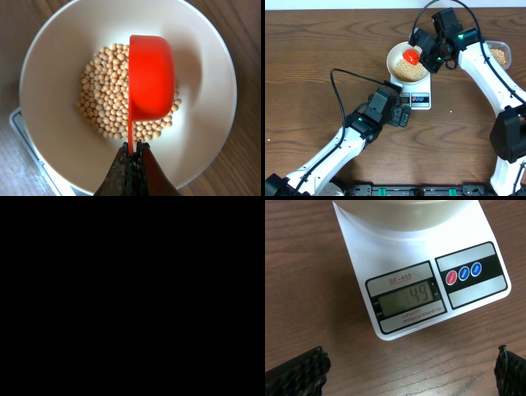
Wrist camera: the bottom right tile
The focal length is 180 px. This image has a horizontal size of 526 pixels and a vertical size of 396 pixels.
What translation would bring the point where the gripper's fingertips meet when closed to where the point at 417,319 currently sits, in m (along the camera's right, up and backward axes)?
(0.012, 0.012, -0.076)

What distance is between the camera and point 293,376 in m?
0.076

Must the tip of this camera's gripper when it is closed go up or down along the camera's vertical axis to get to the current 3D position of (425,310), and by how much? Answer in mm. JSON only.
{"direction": "up", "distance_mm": 22}

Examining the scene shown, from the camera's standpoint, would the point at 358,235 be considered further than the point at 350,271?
No

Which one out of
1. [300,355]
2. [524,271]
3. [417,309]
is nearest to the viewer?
[300,355]

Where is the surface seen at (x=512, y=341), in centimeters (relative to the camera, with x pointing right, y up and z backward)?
(12.7, -4.8, -18.0)

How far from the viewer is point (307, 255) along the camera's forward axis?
19.9cm

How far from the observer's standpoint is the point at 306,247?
20.0 cm

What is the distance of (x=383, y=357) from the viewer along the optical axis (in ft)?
0.588

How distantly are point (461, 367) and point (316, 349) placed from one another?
0.144 m

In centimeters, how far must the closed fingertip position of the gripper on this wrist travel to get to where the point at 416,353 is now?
8.9

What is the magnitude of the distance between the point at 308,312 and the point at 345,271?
0.182ft

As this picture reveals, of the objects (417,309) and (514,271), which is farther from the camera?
(514,271)

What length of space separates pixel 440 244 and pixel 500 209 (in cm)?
10.9

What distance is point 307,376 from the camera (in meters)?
0.085

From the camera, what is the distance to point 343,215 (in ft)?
0.586

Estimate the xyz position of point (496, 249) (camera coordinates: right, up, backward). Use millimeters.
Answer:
(106, 51, -174)

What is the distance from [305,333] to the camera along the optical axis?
184 millimetres

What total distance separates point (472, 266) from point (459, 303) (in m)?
0.041

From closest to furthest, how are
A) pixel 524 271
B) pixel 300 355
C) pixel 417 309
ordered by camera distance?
pixel 300 355 < pixel 417 309 < pixel 524 271

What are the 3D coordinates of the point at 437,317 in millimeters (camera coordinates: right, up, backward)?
(41, -19, -172)

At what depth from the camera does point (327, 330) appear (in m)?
0.184

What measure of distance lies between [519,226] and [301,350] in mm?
284

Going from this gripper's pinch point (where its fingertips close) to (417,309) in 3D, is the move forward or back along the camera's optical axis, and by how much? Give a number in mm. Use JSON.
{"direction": "forward", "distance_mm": 76}

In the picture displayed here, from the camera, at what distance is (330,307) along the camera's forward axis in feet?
0.618

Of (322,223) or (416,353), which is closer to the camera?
(416,353)
